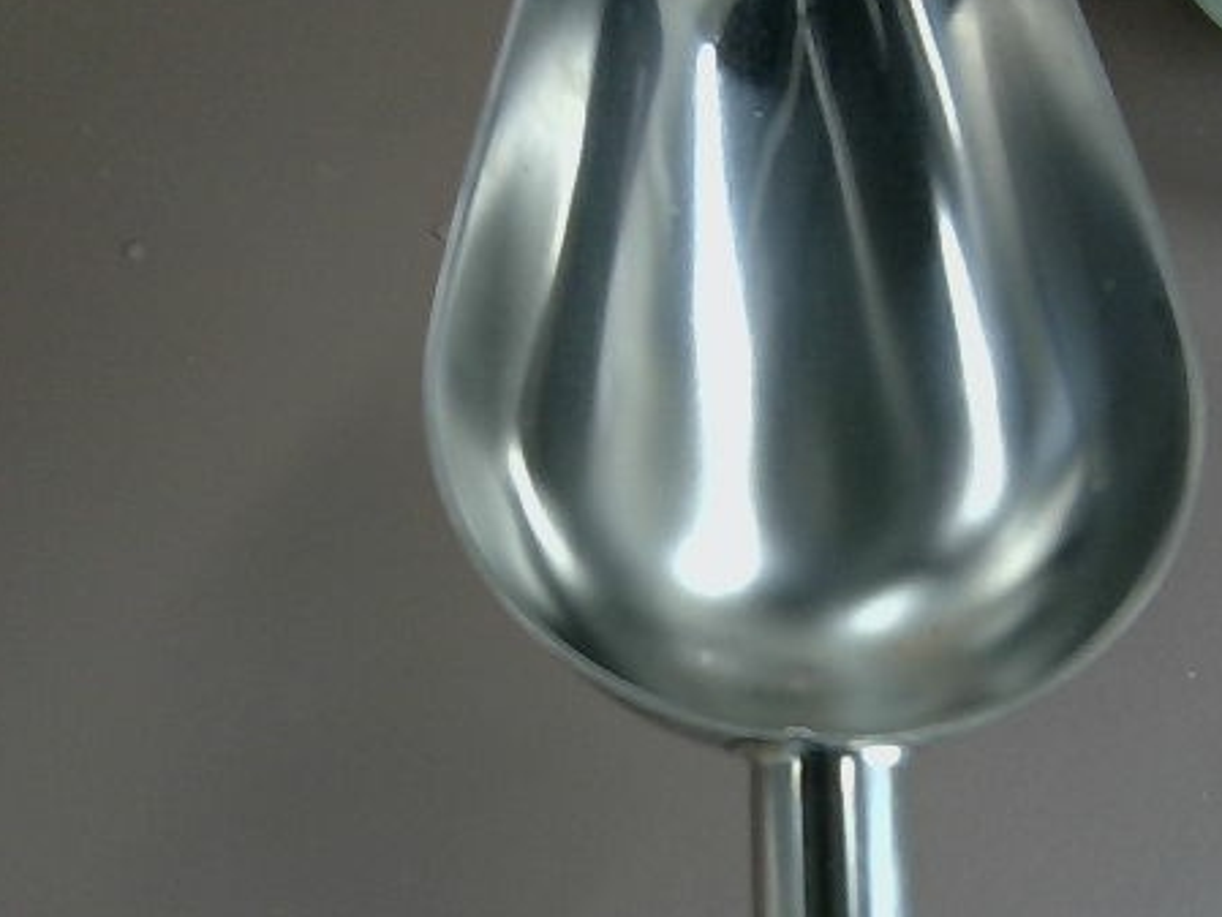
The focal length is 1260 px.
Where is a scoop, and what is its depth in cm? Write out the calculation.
Pixel: (812, 387)
Endpoints: (472, 552), (1166, 552)
Span in pixels = 1166 - 472 = 694 px
Real span ≈ 7.8 cm
Distance = focal length × real span / span in pixels = 1260 × 7.8 / 694 = 14.2 cm
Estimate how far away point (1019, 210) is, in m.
0.14
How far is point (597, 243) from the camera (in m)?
0.13
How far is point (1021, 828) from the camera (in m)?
0.32
